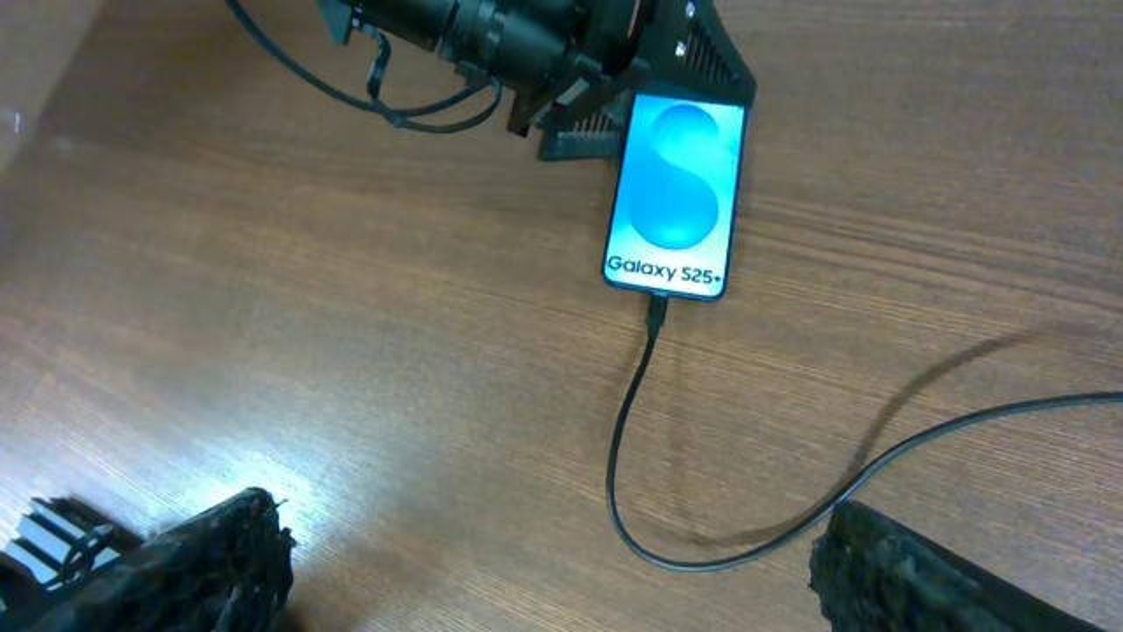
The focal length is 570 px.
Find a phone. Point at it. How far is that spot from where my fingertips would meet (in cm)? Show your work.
Where the fingertips would meet: pixel (555, 523), depth: about 9.5 cm
Phone: pixel (669, 244), depth: about 35.6 cm
Forward = object depth - fingertip depth = 35.6 - 9.5 = 26.1 cm
Right of the fingertips: about 7.1 cm
Down from the fingertips: about -7.8 cm
Total distance = sqrt(forward^2 + right^2 + down^2) = sqrt(26.1^2 + 7.1^2 + (-7.8)^2) = 28.2 cm
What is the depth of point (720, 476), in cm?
31.5
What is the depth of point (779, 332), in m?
0.330
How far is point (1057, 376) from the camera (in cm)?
28.0
